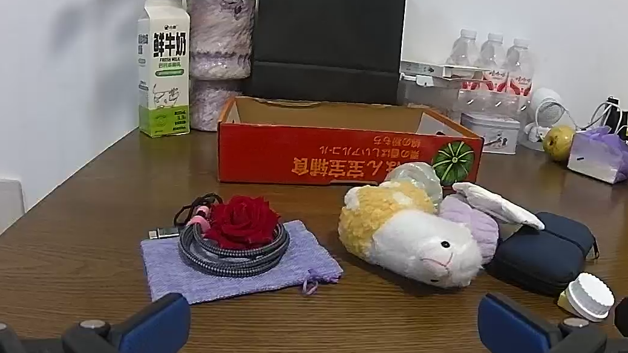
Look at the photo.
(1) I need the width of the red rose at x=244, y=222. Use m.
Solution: It measures about 0.055 m.
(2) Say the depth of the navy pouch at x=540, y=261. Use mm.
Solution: Estimated at 330 mm.
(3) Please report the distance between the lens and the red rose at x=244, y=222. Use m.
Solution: It's 0.346 m away.
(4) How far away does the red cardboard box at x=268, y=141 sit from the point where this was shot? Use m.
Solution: It's roughly 0.506 m from the lens.
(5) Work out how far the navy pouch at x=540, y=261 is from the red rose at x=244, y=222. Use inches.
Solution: About 9.3 in, straight-line.
